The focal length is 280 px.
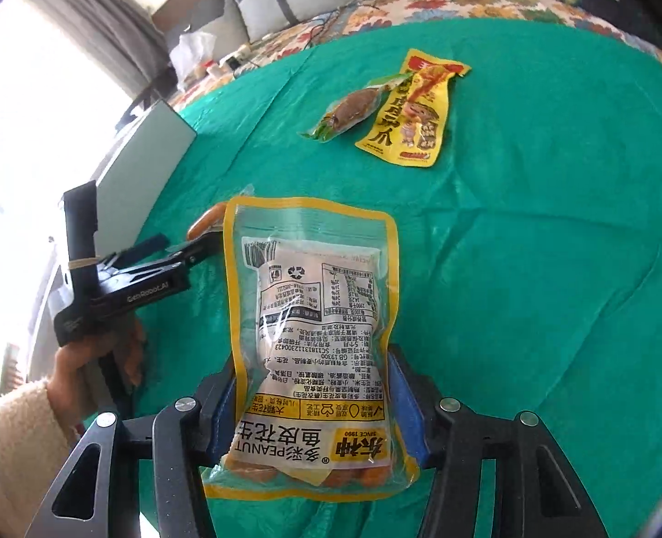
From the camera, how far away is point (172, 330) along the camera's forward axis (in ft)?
0.713

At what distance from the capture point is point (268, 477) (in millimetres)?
80

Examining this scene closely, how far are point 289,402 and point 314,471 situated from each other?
0.093 feet

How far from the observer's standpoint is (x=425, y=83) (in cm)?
20.1

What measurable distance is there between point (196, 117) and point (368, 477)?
2.068ft

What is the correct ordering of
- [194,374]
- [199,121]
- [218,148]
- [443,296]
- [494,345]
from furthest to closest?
[199,121], [218,148], [194,374], [443,296], [494,345]

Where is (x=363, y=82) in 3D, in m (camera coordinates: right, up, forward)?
(0.038, 0.206, 0.263)

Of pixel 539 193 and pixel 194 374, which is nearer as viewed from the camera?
pixel 539 193

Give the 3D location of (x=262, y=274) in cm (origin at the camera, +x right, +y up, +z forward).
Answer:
(-2.7, -0.2, 10.8)

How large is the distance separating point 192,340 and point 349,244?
0.157 m

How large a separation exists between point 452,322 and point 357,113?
0.599 feet

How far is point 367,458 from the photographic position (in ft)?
0.281

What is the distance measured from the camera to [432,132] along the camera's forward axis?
0.598 ft

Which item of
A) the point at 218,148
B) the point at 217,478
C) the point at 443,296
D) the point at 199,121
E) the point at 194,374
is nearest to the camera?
the point at 217,478

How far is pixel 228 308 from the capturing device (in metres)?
0.198

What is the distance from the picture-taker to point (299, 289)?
0.107m

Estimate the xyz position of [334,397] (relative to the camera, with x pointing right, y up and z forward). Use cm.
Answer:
(0.2, -4.6, 9.4)

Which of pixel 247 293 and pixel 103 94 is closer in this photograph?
pixel 247 293

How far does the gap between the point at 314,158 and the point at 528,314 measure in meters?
0.199

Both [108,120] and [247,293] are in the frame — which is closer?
[247,293]

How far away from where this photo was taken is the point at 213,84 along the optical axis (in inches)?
34.68

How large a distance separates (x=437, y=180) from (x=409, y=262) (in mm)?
62

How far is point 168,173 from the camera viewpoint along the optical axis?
0.392 meters
